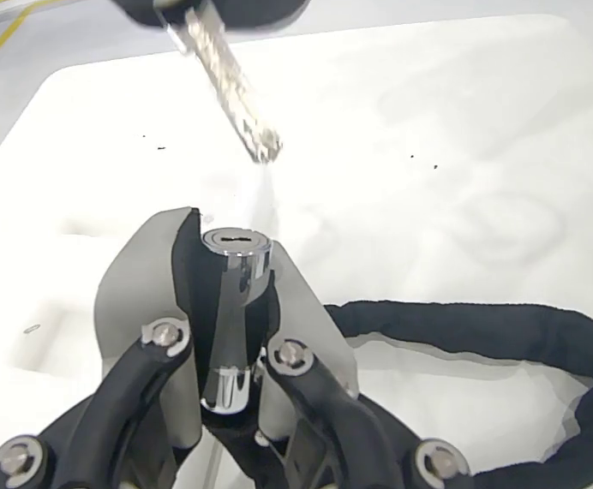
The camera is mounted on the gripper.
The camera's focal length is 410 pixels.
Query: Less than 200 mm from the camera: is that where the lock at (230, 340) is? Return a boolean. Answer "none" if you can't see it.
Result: true
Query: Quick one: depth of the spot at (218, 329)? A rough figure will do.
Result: 112 mm
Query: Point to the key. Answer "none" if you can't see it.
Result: (230, 86)
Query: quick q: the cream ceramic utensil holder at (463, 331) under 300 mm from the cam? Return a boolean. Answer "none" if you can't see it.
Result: none
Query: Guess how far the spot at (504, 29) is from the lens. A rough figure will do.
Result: 439 mm
